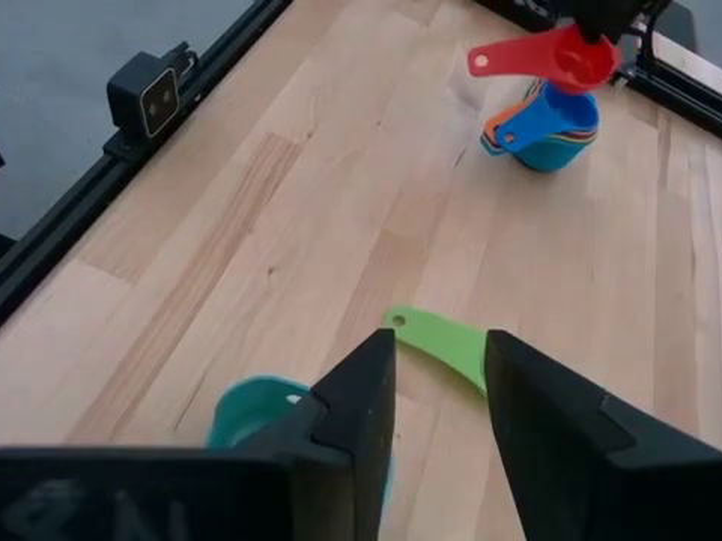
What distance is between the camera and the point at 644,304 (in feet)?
1.58

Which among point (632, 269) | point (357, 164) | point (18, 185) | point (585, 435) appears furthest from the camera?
point (18, 185)

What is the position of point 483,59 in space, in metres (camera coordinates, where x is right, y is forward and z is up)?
(0.118, 0.461, 0.203)

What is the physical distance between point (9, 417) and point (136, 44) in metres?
1.48

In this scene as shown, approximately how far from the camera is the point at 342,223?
42.5 cm

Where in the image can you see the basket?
(250,421)

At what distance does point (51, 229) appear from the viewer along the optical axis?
1.159ft

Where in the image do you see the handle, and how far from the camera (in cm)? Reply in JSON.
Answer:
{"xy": [491, 60], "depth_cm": 45.3}

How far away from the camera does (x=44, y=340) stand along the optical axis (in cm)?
32.2

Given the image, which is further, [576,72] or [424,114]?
[424,114]

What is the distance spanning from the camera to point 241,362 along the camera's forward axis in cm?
34.7

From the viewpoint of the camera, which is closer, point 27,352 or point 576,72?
point 27,352

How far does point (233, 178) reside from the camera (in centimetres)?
41.6

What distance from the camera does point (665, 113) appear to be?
25.97 inches

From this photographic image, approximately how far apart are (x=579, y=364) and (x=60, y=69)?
1.52 m

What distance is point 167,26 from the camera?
154.4 centimetres

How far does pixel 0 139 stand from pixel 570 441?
151.0cm

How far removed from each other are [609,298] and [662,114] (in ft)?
1.16

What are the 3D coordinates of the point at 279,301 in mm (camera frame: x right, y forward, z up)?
(-62, 376, -23)
